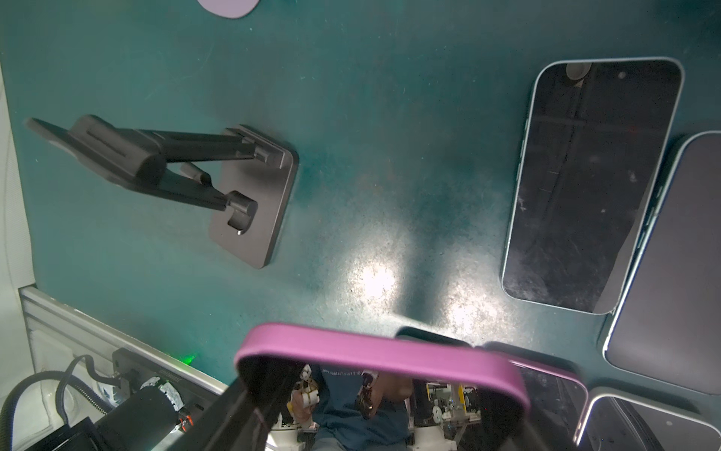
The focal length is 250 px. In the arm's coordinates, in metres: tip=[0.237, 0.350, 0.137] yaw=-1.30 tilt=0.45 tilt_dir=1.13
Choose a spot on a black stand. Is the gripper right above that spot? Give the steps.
Black stand: at (128, 155)
Where the gripper would land: (421, 256)
Offset right in the picture ~ -0.126 m
Offset up in the picture ~ 0.071 m
Picture right, in the arm's axes = (cos(yaw), sin(yaw)) = (cos(-1.30), sin(-1.30)) = (0.267, -0.964)
Picture up, in the arm's axes = (-sin(yaw), cos(yaw)) = (0.964, 0.267)
Move = offset right * picture right + offset up * picture up = -0.126 * (0.267, -0.964) + 0.071 * (0.964, 0.267) = (0.035, 0.140) m
Target = tip + move = (0.237, 0.350) + (0.035, 0.140) = (0.272, 0.490) m
Distance to move = sqrt(0.035**2 + 0.140**2) = 0.144 m
Lined up (within 0.02 m)? 0.144 >= 0.02, so no
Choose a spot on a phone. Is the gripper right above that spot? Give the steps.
Phone: at (602, 104)
Where the gripper would land: (421, 256)
Offset right in the picture ~ 0.105 m
Offset up in the picture ~ 0.103 m
Picture right, in the arm's axes = (cos(yaw), sin(yaw)) = (cos(-1.30), sin(-1.30)) = (0.267, -0.964)
Picture up, in the arm's axes = (-sin(yaw), cos(yaw)) = (0.964, 0.267)
Move = offset right * picture right + offset up * picture up = 0.105 * (0.267, -0.964) + 0.103 * (0.964, 0.267) = (0.127, -0.074) m
Target = tip + move = (0.237, 0.350) + (0.127, -0.074) = (0.364, 0.276) m
Distance to move = sqrt(0.127**2 + (-0.074)**2) = 0.147 m
Lined up (within 0.02 m)? 0.147 >= 0.02, so no
